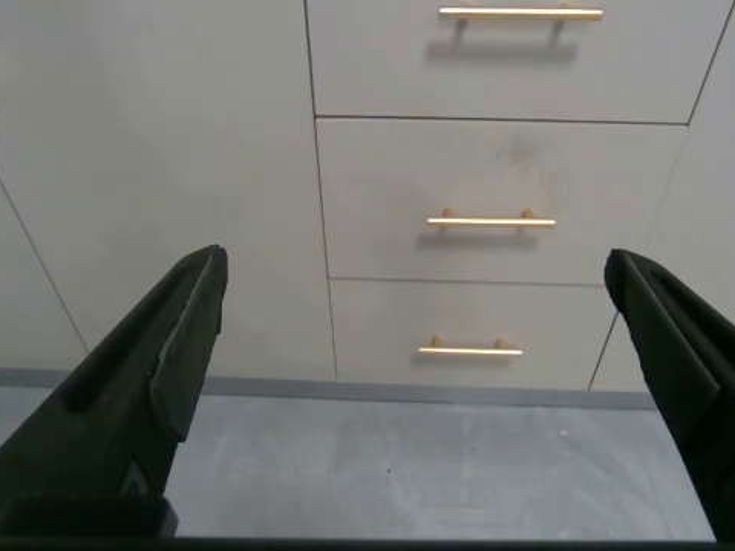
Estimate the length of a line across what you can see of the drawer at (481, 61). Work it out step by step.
True size: about 40.9 cm
Endpoints: (313, 61), (709, 61)
Apparent size = 709 - 313 = 396 px
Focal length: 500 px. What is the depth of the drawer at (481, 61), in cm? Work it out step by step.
Distance from the camera = focal length * true size / apparent size = 500 * 40.9 / 396 = 51.6 cm
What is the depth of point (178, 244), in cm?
67.5
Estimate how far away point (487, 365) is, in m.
0.821
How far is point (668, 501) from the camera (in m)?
0.727
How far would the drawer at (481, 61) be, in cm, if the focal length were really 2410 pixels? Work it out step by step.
Distance from the camera = focal length * true size / apparent size = 2410 * 40.9 / 396 = 248.9 cm
